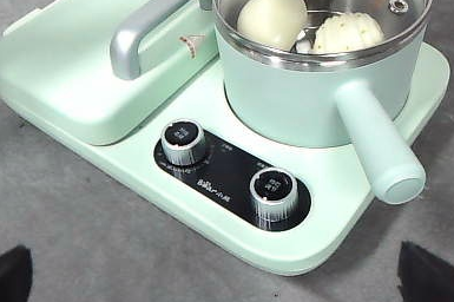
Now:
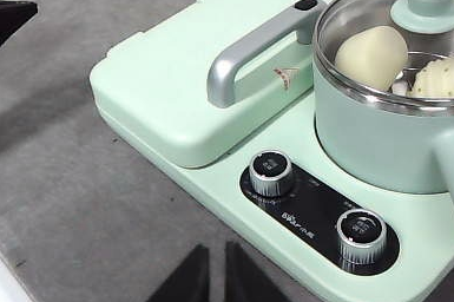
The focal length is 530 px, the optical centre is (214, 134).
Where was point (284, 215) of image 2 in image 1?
[200, 182]
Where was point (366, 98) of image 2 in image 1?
[269, 59]
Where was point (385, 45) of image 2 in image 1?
[283, 5]
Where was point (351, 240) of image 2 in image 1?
[265, 198]
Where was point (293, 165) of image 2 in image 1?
[205, 132]
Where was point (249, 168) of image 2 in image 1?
[161, 139]
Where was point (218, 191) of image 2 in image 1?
[133, 166]
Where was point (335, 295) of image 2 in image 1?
[254, 254]
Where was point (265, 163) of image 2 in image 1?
[177, 132]
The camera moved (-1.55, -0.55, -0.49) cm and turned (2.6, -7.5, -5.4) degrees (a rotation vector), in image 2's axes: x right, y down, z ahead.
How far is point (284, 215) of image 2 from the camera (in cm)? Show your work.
In image 1: (200, 182)
Lens distortion: small
With the camera's turn undone = (200, 182) rotated by (-2.6, 7.5, 5.4) degrees = (264, 208)
Shift in x = 264 - 284 = -20 px
Pixels from centre = 264 - 214 = 50 px
Depth = (focal length · move right - pixels from centre · move ahead) / shift = (530 · (-1.55) - 50 · (-0.49)) / (-20) = (-821.5 - (-24.5)) / (-20) = -797 / (-20) = 39.9 cm
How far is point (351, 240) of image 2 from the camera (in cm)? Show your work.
In image 1: (265, 198)
Lens distortion: small
With the camera's turn undone = (265, 198) rotated by (-2.6, 7.5, 5.4) degrees = (329, 232)
Shift in x = 329 - 351 = -22 px
Pixels from centre = 329 - 214 = 115 px
Depth = (focal length · move right - pixels from centre · move ahead) / shift = (530 · (-1.55) - 115 · (-0.49)) / (-22) = (-821.5 - (-56.35)) / (-22) = -765.15 / (-22) = 34.8 cm
